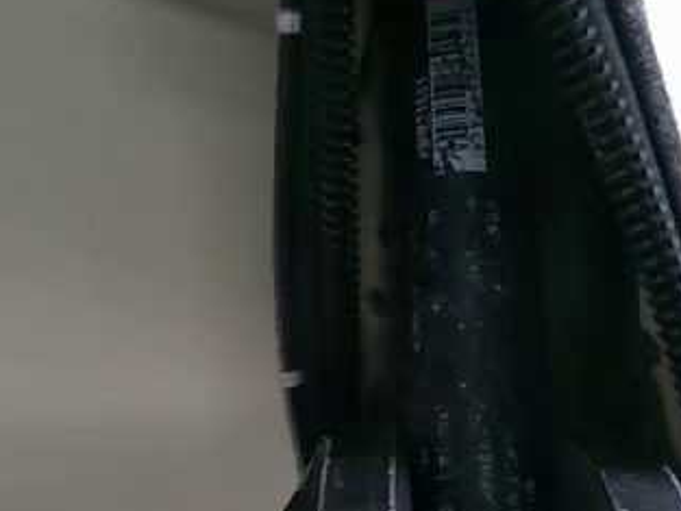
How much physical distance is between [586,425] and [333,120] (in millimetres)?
42

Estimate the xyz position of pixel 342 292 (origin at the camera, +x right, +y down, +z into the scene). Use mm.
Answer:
(0, 4, 94)

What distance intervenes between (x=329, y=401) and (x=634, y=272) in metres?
0.035

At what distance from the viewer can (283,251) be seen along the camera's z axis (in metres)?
0.095

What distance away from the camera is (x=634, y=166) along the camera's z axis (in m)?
0.080

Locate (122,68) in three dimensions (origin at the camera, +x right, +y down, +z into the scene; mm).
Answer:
(-28, -24, 117)

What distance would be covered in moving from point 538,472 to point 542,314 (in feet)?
0.060

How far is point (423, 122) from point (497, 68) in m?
0.011

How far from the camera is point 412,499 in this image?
8.4cm

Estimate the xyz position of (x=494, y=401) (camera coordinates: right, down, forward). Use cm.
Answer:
(1.6, 1.5, 8.8)

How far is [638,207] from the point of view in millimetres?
81

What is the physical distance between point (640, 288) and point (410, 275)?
25 millimetres

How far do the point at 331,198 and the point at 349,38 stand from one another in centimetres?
1.7

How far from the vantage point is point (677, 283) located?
0.080 meters

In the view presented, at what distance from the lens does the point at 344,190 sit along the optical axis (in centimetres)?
9.3

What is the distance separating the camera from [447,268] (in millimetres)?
95

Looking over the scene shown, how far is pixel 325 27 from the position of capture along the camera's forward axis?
9.1 cm

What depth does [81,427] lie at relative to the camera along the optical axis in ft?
0.349
